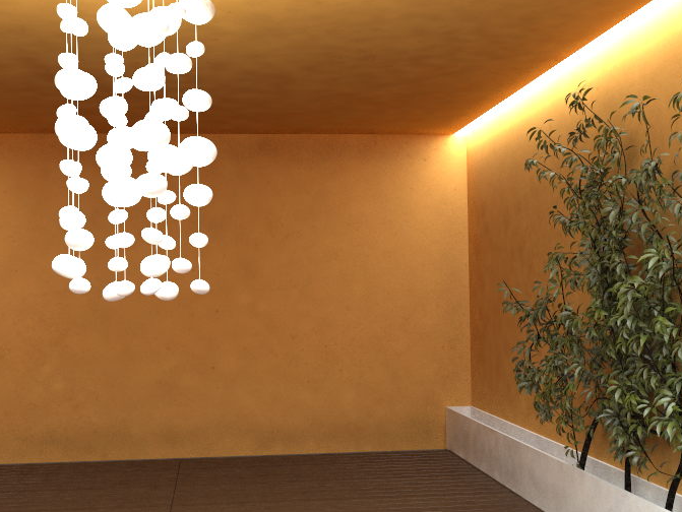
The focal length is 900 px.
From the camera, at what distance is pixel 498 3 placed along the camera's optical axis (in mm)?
4804

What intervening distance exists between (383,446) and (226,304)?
6.57 ft

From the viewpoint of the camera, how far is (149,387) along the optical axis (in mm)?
8204

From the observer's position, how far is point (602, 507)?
16.9 ft

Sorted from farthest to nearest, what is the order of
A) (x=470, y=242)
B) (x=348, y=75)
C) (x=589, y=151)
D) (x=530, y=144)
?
(x=470, y=242)
(x=530, y=144)
(x=348, y=75)
(x=589, y=151)

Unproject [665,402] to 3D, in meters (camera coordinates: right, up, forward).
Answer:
(1.51, -0.69, 4.25)

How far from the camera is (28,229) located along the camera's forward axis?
811 centimetres

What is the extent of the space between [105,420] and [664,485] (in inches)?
198

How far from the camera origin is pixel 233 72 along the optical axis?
6113 millimetres

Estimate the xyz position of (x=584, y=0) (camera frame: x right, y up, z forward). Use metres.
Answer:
(1.27, 1.33, 4.80)

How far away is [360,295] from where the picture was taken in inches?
335

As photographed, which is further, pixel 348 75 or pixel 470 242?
pixel 470 242

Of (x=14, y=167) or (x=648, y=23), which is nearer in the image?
(x=648, y=23)

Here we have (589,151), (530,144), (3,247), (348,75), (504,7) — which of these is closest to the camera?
(504,7)

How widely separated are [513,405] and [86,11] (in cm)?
460

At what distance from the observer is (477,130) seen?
8.38 meters

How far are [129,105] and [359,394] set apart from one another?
3.41 m

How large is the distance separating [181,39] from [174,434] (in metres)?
4.17

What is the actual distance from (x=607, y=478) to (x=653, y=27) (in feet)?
8.87

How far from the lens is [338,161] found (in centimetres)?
855

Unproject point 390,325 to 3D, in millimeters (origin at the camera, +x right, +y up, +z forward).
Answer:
(469, -660, 8548)

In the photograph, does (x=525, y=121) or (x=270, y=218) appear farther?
(x=270, y=218)

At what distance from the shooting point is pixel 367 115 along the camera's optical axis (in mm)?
7686
